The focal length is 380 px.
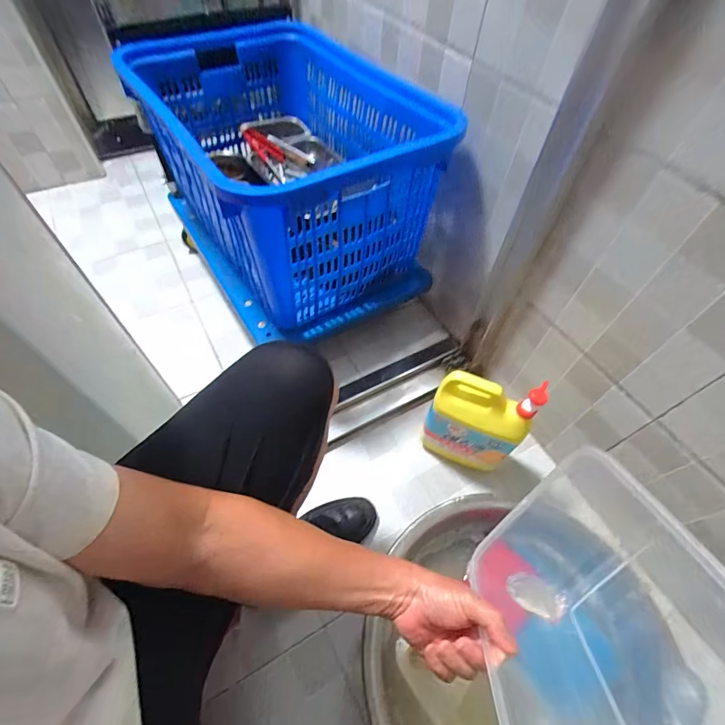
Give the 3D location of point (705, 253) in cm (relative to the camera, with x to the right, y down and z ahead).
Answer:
(41.5, -13.2, 46.1)

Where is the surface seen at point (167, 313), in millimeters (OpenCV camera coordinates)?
(-547, -137, 1052)

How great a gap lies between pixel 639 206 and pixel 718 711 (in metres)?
0.81

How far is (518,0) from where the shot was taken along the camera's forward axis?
67.1 centimetres

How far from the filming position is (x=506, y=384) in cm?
87.6

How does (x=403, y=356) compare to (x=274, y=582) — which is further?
(x=403, y=356)

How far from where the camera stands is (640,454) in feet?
2.14

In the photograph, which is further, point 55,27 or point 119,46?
point 55,27

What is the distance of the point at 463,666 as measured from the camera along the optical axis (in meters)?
0.37

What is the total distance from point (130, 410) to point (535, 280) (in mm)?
682

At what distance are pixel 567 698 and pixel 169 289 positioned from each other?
1206mm

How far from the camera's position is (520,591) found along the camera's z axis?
0.45 meters

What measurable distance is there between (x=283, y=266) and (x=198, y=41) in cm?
61.7

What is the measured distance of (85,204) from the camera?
1.27m

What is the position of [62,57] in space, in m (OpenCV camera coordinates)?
(-0.989, -1.005, 1.250)

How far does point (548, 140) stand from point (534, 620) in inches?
28.94

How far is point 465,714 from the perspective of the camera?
545 mm

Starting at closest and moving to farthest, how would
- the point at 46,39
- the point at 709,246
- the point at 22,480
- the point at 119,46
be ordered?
the point at 22,480 → the point at 709,246 → the point at 119,46 → the point at 46,39

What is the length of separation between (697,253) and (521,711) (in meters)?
0.69

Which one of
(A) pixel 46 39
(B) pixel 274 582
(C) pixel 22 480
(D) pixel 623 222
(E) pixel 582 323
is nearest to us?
(C) pixel 22 480

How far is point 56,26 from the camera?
4.013 feet

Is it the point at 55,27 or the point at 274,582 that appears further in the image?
the point at 55,27

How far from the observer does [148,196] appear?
124.7 cm
